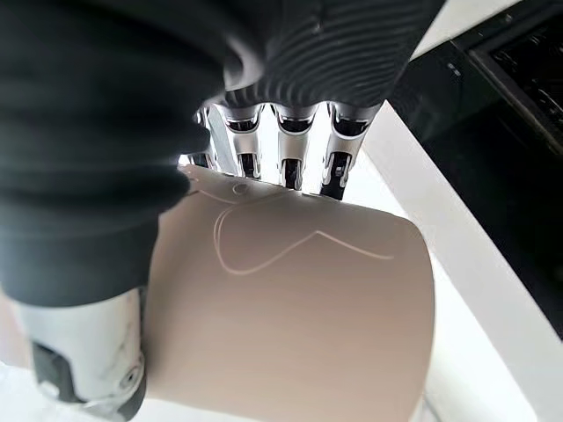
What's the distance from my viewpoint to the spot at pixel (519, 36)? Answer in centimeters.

28 cm.

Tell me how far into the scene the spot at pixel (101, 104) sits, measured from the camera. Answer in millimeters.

43 mm.

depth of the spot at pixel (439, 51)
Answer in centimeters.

29 cm.

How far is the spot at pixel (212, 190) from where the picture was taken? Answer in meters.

0.11 m.

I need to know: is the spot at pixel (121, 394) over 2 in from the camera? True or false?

True.

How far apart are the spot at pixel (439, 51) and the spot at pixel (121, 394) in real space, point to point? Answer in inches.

15 in.

